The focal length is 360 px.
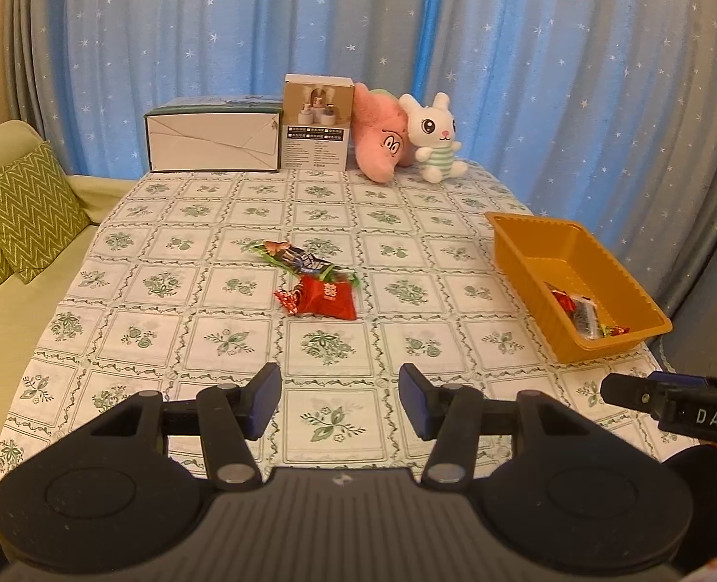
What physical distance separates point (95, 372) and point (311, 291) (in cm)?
24.6

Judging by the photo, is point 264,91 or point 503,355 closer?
point 503,355

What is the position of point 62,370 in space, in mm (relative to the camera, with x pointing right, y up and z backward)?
(-302, -85, -270)

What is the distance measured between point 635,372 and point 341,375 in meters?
0.39

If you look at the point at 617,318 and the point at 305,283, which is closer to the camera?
the point at 305,283

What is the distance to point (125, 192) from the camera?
96.4cm

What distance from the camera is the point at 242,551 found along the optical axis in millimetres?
41

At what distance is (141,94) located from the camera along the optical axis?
0.87m

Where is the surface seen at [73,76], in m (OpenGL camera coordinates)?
(-0.999, 0.759, -0.796)

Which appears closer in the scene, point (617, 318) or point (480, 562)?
point (480, 562)

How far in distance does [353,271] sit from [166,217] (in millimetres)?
306

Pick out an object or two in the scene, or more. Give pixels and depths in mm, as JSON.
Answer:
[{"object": "table", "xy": [148, 287], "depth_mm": 382}, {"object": "dark bar", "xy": [298, 261], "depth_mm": 432}, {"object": "red packet", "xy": [324, 297], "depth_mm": 377}]

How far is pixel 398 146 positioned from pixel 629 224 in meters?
0.91

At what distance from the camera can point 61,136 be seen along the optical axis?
93.1 centimetres

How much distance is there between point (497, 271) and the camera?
50.6 centimetres

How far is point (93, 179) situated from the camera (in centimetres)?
96.3

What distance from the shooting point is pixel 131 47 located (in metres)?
0.77

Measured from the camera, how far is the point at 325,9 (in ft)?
2.32
